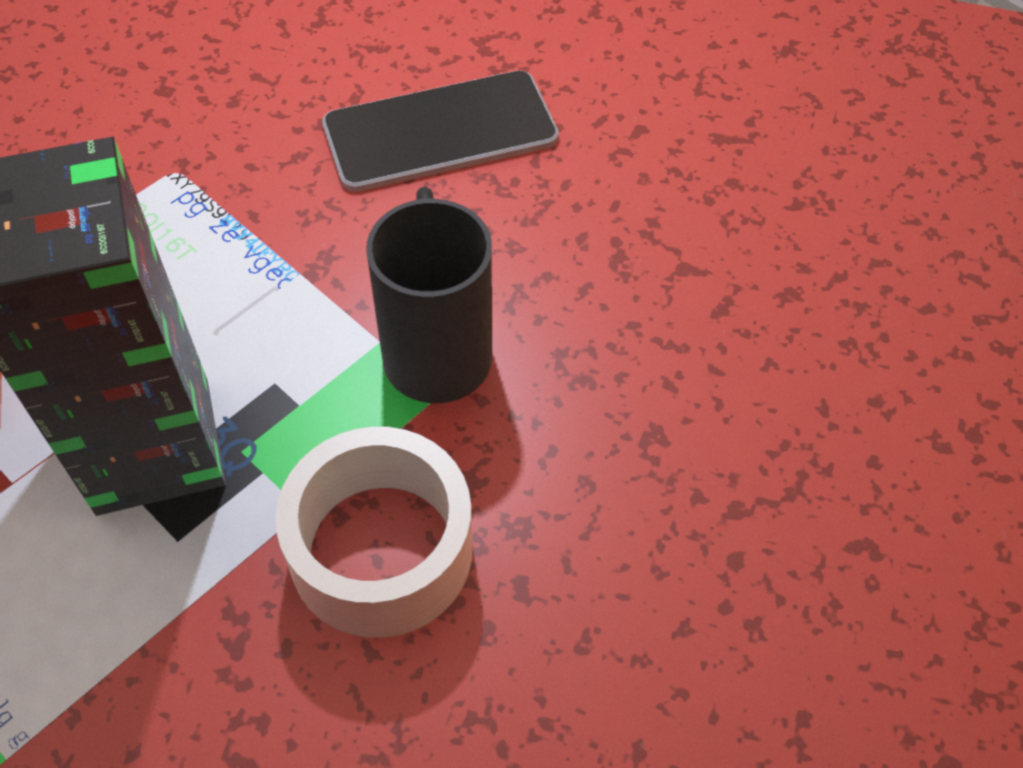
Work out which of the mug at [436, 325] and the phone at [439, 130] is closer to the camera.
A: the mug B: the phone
A
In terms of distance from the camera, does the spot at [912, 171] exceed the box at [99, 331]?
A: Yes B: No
A
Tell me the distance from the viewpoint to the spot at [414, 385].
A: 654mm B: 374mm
A
